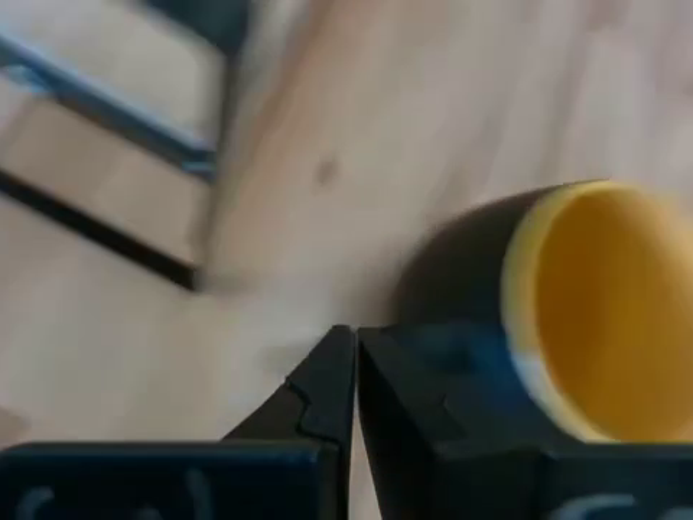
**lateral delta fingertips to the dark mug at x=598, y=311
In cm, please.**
Estimate: 9.6 centimeters right.

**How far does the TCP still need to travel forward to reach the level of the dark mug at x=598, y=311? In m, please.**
Around 0.061 meters to go.

